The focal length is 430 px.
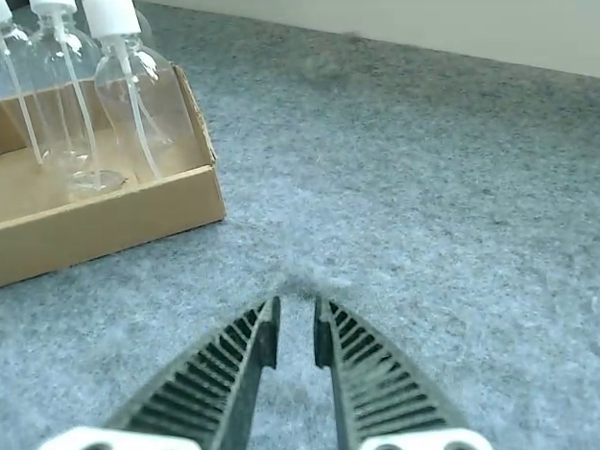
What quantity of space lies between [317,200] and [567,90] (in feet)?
0.77

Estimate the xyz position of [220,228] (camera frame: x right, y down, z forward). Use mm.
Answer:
(-48, 2, 264)

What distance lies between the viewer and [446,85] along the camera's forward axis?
14.31 inches

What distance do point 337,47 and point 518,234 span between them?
0.902ft

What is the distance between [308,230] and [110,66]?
13.4 centimetres

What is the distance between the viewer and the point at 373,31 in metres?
0.44

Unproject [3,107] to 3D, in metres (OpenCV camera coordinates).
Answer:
(-0.214, -0.085, 0.318)

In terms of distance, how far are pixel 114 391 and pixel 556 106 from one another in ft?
1.16

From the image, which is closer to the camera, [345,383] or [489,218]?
[345,383]

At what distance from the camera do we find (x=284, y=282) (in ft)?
0.76

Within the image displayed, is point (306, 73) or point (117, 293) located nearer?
point (117, 293)

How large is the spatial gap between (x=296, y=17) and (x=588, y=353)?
1.389 feet

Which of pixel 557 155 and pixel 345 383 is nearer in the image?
pixel 345 383

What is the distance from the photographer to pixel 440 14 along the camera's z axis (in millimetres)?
393

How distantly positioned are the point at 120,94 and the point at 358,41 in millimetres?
286

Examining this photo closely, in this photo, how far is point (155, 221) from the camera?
0.25m

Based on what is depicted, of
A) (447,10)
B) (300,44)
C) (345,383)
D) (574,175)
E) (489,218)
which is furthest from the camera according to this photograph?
(300,44)

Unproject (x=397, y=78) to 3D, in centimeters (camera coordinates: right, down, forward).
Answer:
(8.6, -12.9, 37.9)

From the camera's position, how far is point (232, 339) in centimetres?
11.2

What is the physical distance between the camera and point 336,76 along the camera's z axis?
0.39 meters

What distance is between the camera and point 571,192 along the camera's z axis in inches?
10.39

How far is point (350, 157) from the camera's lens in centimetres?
30.5

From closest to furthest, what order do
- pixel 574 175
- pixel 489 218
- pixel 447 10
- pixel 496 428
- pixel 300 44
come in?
1. pixel 496 428
2. pixel 489 218
3. pixel 574 175
4. pixel 447 10
5. pixel 300 44
